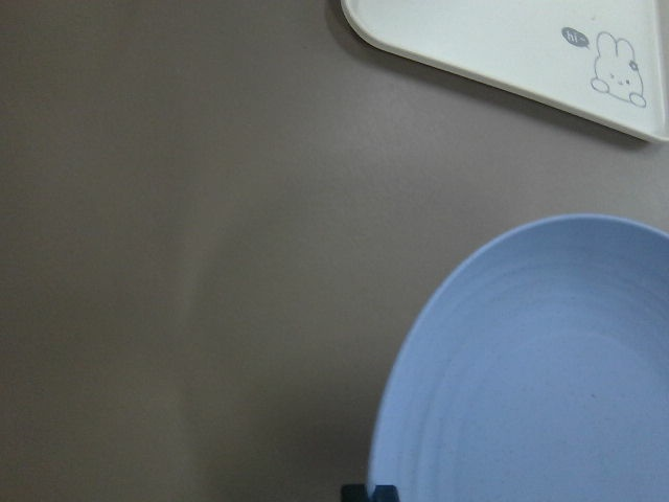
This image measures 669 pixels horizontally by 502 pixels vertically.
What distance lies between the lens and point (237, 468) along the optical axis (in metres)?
0.239

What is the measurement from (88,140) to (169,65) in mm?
63

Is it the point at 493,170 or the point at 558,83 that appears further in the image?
the point at 558,83

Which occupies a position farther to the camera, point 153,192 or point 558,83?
point 558,83

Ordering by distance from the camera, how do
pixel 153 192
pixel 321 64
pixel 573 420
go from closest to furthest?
pixel 573 420, pixel 153 192, pixel 321 64

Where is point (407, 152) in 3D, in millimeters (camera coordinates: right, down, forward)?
(47, -65, 312)

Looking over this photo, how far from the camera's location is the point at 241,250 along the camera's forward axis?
0.863 ft

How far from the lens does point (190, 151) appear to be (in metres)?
0.266

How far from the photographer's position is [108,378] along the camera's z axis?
0.750 feet

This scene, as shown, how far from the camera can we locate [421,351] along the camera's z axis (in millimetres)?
185

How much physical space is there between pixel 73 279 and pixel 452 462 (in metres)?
0.189

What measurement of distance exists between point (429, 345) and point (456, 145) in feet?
0.599

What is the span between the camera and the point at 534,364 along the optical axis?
20.1 cm

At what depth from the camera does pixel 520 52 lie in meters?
0.363

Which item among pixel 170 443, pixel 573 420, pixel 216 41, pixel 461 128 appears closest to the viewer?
pixel 573 420

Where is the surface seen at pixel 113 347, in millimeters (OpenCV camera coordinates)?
(-106, 45, 232)

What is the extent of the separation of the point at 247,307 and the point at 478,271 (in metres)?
0.124

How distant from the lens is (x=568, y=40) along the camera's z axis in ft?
1.262

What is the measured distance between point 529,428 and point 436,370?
0.157ft

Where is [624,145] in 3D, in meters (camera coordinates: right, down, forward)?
(0.228, -0.084, 0.381)

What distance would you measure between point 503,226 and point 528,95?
10.2 cm

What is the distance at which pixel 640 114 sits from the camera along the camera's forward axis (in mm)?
393

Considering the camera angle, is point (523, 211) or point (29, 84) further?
point (523, 211)
